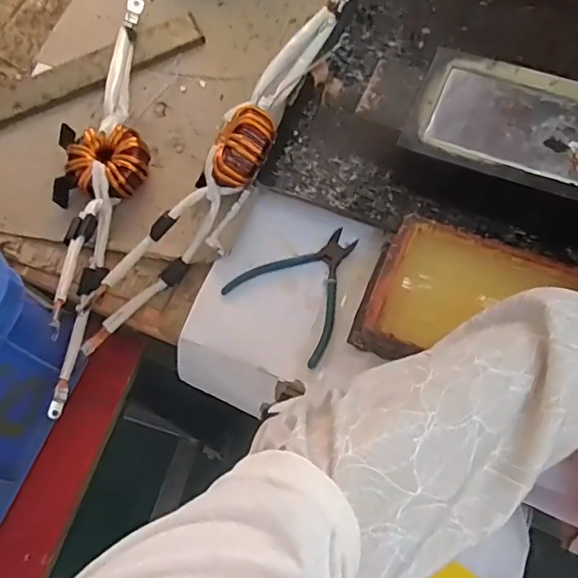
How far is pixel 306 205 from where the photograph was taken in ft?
1.999

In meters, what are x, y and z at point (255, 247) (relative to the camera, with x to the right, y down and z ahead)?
(-0.036, -0.046, 0.596)

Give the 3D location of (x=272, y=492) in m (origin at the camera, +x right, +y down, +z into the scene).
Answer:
(-0.007, 0.088, 0.237)

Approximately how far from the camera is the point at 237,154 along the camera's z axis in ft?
1.903

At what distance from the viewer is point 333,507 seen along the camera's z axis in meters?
0.239

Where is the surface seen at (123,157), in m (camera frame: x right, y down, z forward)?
(-0.194, -0.156, 0.647)

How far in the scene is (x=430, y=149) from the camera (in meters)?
0.533

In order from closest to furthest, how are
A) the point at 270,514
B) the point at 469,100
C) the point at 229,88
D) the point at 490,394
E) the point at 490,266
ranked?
the point at 270,514
the point at 490,394
the point at 490,266
the point at 469,100
the point at 229,88

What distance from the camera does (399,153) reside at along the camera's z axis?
628 mm

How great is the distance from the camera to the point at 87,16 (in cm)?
80.7

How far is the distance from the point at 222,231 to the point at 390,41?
1.138ft

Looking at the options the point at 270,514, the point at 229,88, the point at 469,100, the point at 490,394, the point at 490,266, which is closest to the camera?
the point at 270,514

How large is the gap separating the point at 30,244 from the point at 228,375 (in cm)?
31.5

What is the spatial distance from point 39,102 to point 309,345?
502 millimetres

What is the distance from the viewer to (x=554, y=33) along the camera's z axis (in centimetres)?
68.8

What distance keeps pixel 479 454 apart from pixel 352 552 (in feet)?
0.306

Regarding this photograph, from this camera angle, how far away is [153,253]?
641 mm

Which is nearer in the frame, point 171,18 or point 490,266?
point 490,266

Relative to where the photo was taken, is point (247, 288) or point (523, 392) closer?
point (523, 392)

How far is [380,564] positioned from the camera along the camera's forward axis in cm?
25.5

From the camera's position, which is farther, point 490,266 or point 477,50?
point 477,50

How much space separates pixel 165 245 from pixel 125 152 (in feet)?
0.389

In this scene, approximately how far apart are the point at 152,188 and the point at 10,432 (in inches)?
12.51
